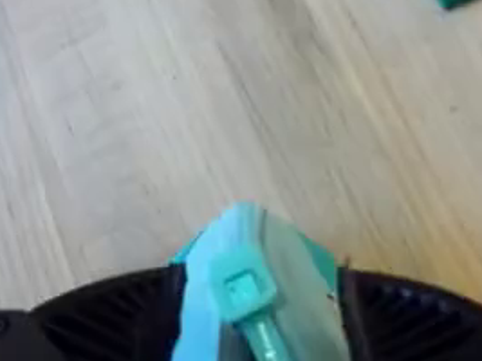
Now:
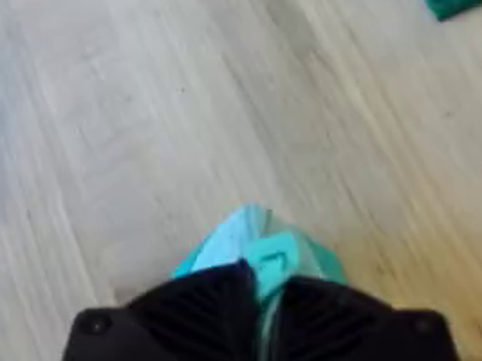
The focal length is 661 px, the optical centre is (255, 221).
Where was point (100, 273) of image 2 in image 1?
[82, 269]
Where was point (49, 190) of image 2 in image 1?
[31, 181]
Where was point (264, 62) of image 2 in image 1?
[261, 49]
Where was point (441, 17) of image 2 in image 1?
[448, 6]
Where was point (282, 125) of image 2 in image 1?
[278, 116]
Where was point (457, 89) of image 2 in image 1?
[463, 82]
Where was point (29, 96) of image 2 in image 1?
[12, 81]
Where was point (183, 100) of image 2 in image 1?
[174, 88]
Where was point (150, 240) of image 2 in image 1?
[137, 236]
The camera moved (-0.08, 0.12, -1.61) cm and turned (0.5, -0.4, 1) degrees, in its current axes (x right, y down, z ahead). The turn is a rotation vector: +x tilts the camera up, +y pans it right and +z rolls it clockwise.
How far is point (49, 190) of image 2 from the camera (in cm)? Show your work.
In image 1: (31, 181)
Lens distortion: small
With the camera's turn undone = (31, 181) rotated by (-0.5, 0.4, -1) degrees = (36, 191)
Disparity in x = 36 - 49 = -13 px
Pixels from centre = 36 - 255 = -219 px
Depth = (focal length * move right - pixels from centre * move ahead) / disparity = (661 * (-0.08) - (-219) * (-1.61)) / (-13) = (-52.88 - 352.59) / (-13) = -405.47 / (-13) = 31.2 cm
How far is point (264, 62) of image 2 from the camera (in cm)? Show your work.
In image 1: (261, 49)
Lens distortion: small
With the camera's turn undone = (261, 49) rotated by (-0.5, 0.4, -1) degrees = (263, 55)
Disparity in y = 55 - 62 = -7 px, too small to triangulate
Estimated depth ≈ 32.7 cm
